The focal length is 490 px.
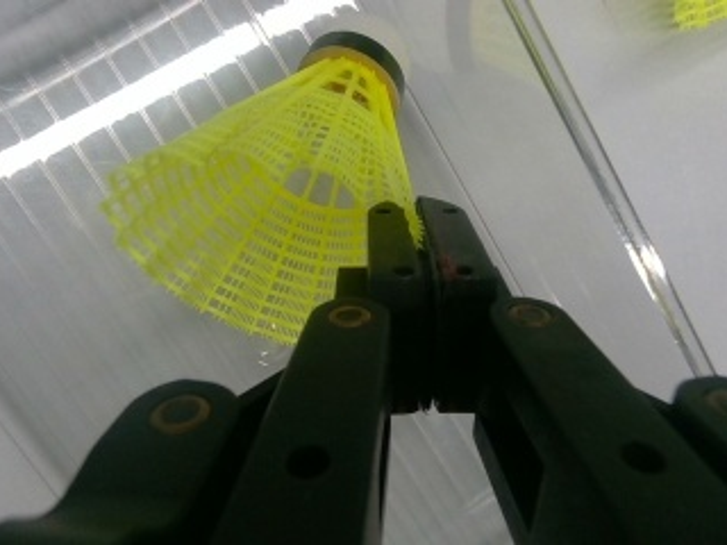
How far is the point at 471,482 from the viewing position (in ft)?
0.538

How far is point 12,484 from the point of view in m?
0.150

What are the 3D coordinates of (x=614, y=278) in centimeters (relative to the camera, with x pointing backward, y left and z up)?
(-16.3, -8.5, -0.2)

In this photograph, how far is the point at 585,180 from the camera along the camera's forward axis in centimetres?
15.9

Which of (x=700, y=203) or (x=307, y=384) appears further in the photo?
(x=700, y=203)

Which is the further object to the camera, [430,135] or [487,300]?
[430,135]

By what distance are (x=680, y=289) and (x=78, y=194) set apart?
0.195 metres

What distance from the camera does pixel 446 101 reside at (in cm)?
15.2

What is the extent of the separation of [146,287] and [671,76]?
18.0 centimetres

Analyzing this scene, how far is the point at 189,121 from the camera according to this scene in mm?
146

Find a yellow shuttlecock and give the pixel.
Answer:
(266, 194)

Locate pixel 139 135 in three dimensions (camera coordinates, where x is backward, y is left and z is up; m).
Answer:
(-0.145, 0.064, 0.040)

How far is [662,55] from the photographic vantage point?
0.515 ft

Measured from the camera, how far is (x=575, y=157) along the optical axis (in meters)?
0.157

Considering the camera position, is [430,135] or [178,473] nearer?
[178,473]

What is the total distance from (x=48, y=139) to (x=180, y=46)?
0.149 ft

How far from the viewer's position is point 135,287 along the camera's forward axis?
0.148 m

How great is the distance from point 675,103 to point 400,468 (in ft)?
0.499
